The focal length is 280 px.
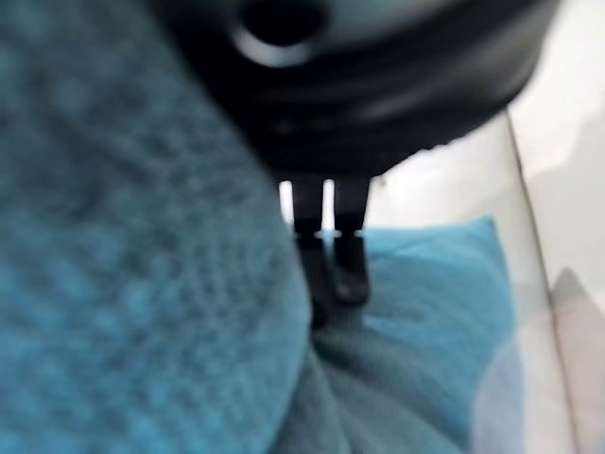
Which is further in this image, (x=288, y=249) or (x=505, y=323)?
(x=505, y=323)

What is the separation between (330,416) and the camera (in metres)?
0.068

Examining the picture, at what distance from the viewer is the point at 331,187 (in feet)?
0.335

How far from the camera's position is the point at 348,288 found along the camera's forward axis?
112mm

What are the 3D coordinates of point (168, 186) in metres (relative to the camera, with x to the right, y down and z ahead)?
(-0.033, -0.012, 0.070)

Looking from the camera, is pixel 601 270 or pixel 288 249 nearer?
pixel 288 249

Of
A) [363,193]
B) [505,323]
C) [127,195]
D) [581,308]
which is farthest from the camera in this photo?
[581,308]

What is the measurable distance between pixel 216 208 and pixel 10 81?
0.050 metres

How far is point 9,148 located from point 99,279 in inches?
0.74

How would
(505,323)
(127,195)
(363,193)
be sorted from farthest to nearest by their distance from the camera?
(505,323), (363,193), (127,195)

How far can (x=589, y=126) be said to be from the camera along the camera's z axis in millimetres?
294

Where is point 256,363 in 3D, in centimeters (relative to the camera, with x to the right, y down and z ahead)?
(-1.0, 2.8, 6.3)

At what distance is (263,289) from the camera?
7.6 cm

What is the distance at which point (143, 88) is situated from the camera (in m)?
0.039

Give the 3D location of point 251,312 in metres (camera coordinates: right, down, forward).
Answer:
(-0.012, 0.018, 0.068)

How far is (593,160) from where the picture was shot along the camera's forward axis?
0.290 metres

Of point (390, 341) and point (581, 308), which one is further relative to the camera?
point (581, 308)

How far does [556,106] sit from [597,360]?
268 millimetres

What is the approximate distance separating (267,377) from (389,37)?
0.070 m

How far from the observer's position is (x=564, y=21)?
31.7cm

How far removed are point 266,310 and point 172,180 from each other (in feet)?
0.130

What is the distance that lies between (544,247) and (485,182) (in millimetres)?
89

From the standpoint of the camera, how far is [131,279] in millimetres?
62
